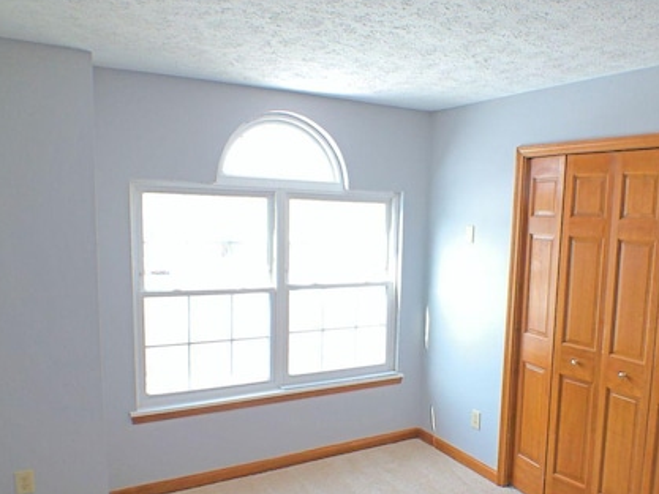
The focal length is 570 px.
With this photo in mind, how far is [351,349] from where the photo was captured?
3.95 m

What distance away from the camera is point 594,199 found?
9.32ft

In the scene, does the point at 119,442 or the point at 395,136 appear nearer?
the point at 119,442

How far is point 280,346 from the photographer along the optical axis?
12.0 ft

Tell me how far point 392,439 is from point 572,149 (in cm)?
234

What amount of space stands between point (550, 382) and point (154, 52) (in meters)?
2.64

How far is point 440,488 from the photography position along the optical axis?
10.9 ft

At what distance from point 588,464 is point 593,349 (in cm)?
63

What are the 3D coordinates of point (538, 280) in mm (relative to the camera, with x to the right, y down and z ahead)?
(1205, 191, 3177)

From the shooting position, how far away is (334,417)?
3793 mm

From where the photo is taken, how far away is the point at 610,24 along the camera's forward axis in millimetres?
2048

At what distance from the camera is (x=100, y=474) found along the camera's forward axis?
294cm

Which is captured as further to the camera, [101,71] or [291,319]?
[291,319]

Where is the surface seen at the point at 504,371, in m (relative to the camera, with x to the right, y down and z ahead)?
(1.08, 0.76, 3.35)

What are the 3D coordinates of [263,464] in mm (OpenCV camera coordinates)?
(-415, 1379, 3555)

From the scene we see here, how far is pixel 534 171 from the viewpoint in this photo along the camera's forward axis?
3.21m

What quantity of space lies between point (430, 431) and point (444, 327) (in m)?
0.79

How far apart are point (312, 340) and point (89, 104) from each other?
6.17 feet

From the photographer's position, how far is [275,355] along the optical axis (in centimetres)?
365

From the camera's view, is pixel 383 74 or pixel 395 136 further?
pixel 395 136

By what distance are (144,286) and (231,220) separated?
627mm
